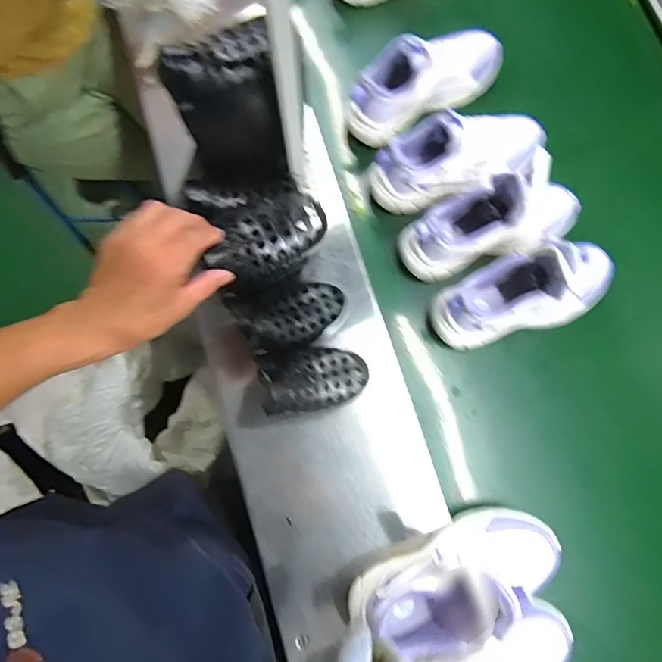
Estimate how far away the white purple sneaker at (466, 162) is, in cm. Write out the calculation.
Edge pixels: (371, 195), (540, 125)
Real size across the line of sight ~ 25.2 cm
Apparent size = sqrt((540 - 371)**2 + (195 - 125)**2) = 183 px
Focal length ~ 470 px
Distance = focal length * real size / apparent size = 470 * 25.2 / 183 = 64.7 cm
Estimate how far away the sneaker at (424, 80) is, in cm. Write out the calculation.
Edge pixels: (345, 118), (500, 42)
Real size across the line of sight ~ 24.8 cm
Apparent size = sqrt((500 - 345)**2 + (118 - 42)**2) = 173 px
Distance = focal length * real size / apparent size = 470 * 24.8 / 173 = 67.4 cm
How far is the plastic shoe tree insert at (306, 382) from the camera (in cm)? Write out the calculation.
Edge pixels: (263, 385), (368, 369)
Real size across the line of sight ~ 11.9 cm
Apparent size = sqrt((368 - 263)**2 + (385 - 369)**2) = 106 px
Distance = focal length * real size / apparent size = 470 * 11.9 / 106 = 52.8 cm
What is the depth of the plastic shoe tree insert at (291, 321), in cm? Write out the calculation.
Edge pixels: (253, 346), (341, 290)
Real size across the line of sight ~ 12.3 cm
Apparent size = sqrt((341 - 253)**2 + (346 - 290)**2) = 104 px
Distance = focal length * real size / apparent size = 470 * 12.3 / 104 = 55.6 cm
